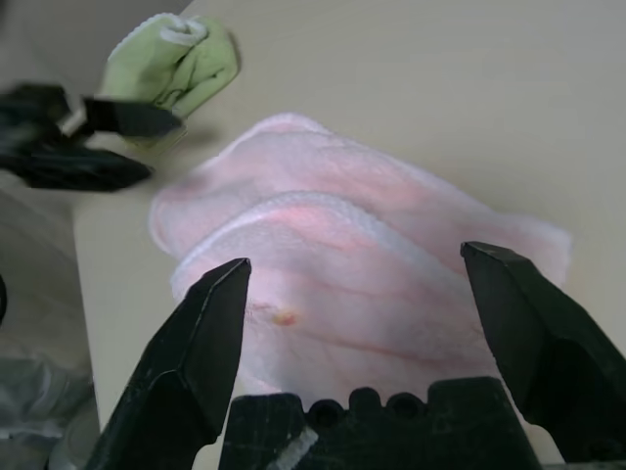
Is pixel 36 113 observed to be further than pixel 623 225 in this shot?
Yes

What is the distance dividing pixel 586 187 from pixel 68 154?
30.1 cm

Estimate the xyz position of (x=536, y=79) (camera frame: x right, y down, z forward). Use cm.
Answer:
(14.4, -9.7, 24.0)

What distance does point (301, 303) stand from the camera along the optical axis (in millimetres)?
207

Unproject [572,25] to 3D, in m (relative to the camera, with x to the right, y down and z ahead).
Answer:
(0.175, -0.138, 0.252)

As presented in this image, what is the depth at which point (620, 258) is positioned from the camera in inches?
6.54

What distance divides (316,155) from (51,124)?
18.6 cm

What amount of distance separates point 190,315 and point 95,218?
314mm

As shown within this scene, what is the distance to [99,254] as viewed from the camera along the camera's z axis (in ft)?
1.048

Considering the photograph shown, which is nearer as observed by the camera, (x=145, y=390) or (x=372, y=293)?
(x=145, y=390)

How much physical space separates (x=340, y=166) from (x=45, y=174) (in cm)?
19.7

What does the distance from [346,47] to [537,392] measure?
335 mm

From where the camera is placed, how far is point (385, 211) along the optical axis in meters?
0.220

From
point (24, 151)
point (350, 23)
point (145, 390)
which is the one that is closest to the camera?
point (145, 390)

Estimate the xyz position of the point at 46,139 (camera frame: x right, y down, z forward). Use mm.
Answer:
(-178, -65, 260)

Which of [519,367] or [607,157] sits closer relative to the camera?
[519,367]

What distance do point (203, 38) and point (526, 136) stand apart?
329 mm

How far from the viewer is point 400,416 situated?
2.47 inches

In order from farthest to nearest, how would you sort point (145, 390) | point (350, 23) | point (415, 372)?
point (350, 23)
point (415, 372)
point (145, 390)

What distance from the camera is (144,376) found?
0.238 ft

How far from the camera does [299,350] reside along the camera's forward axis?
195 mm

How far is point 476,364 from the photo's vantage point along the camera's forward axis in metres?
0.163

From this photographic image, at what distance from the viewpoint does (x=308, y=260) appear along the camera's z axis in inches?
8.57
